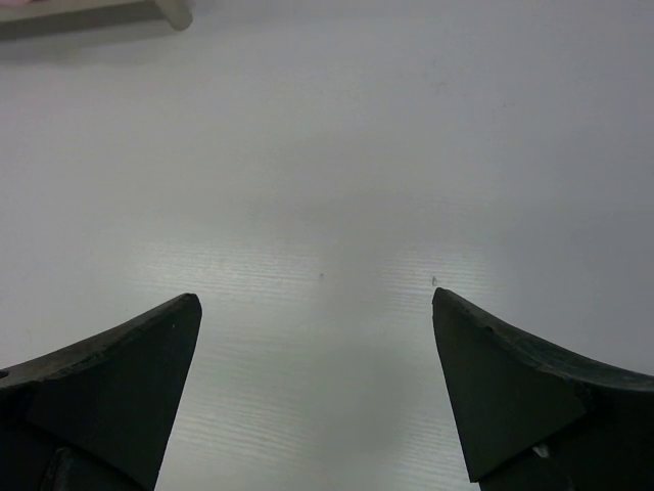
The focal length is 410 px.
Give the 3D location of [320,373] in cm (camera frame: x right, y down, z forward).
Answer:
(-0.7, 10.0, 32.2)

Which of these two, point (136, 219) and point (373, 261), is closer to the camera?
point (373, 261)

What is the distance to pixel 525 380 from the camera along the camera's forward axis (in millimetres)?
79

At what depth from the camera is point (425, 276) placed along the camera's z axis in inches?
12.73

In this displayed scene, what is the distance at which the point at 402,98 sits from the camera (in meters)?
0.354

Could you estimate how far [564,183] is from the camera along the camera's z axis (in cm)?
32.0

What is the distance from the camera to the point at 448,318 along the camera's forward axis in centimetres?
12.9

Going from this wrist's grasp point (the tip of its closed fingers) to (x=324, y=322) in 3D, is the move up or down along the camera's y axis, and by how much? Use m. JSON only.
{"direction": "down", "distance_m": 0.041}

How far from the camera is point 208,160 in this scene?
0.372 m

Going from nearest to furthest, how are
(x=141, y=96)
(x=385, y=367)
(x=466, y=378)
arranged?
(x=466, y=378) < (x=385, y=367) < (x=141, y=96)

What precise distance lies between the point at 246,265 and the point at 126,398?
0.254 meters

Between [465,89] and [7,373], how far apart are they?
36.2 cm

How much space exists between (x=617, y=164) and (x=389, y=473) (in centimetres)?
29.9

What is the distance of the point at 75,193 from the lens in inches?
15.28

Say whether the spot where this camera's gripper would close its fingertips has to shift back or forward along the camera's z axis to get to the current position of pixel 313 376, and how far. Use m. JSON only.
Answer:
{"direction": "forward", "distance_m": 0.173}

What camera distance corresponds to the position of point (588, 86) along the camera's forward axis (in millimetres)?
332

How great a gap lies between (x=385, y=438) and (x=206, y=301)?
183 millimetres

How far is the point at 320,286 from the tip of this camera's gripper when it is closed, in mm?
186

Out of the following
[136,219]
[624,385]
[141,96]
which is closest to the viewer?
[624,385]

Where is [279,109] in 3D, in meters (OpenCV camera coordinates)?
(-0.046, -0.127, 0.370)

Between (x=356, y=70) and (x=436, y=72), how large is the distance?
0.072m

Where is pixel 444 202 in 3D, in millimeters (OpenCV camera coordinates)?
(94, -38, 332)

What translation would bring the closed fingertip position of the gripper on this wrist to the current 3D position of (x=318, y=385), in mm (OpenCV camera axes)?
(-3, 89, 172)

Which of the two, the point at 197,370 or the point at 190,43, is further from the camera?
the point at 190,43

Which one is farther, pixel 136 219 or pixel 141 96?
pixel 141 96

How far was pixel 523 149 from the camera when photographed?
0.330 meters

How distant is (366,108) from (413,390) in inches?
9.43
